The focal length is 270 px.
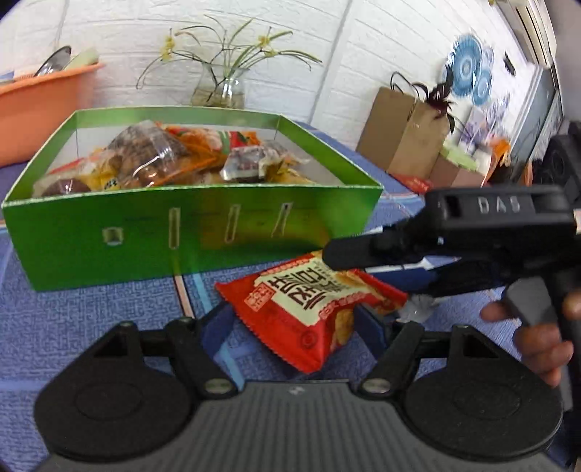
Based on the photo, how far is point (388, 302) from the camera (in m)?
0.166

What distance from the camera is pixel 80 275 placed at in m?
0.128

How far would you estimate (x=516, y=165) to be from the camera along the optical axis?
5.678 ft

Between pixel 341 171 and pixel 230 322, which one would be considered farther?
pixel 341 171

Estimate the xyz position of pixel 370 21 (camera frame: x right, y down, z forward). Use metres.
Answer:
(0.198, -0.608, 0.544)

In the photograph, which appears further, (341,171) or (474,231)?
(341,171)

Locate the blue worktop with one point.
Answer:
[91,320]

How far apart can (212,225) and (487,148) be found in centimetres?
163.3

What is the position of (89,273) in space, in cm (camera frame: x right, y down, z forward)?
(-13.0, 2.0, 13.1)

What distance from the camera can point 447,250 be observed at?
0.112 m

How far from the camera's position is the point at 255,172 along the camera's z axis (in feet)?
0.573

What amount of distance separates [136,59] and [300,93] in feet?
1.358

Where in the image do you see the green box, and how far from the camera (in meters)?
(182, 236), 0.152 meters

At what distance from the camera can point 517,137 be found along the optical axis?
1.459m

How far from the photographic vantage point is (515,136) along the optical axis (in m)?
1.424

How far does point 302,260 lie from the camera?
0.198 meters

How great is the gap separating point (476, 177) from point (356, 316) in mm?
1043

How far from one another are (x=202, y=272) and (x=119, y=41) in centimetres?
52.5

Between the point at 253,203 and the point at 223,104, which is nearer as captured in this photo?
the point at 253,203
